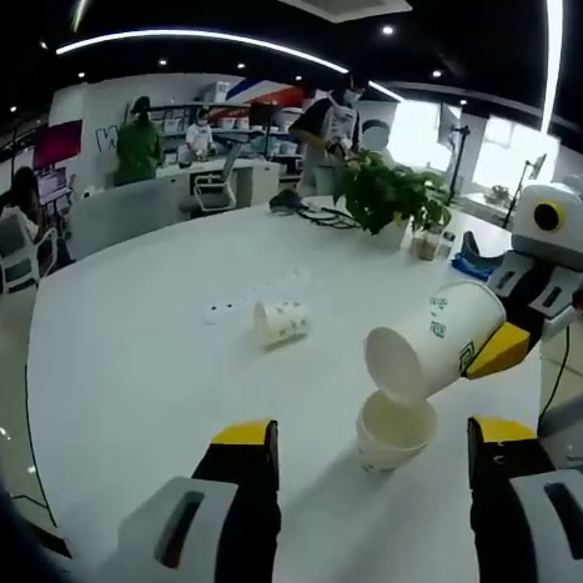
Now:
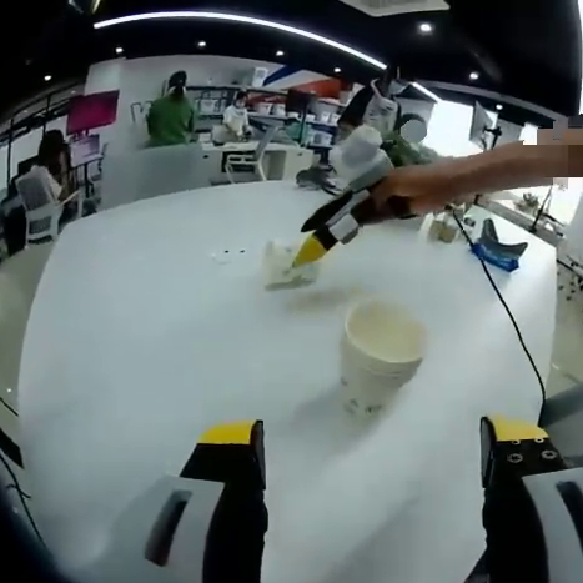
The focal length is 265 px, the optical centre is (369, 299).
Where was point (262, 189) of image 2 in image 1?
[237, 220]
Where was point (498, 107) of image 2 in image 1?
[462, 102]
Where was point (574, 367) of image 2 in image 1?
[560, 353]
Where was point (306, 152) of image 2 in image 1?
[273, 166]
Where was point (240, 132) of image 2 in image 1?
[205, 151]
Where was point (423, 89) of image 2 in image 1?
[386, 90]
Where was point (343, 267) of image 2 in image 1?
[333, 310]
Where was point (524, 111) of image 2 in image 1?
[489, 104]
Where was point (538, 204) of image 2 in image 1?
[509, 195]
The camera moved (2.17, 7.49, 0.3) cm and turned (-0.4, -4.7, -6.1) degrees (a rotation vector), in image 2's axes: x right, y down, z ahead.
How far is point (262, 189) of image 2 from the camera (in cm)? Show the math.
Same point in image 1: (237, 220)
Lens distortion: too large to triangulate
Depth ≈ 92.0 cm
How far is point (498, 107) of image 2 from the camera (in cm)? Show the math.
Same point in image 1: (462, 102)
Lens distortion: too large to triangulate
Depth ≈ 396.2 cm
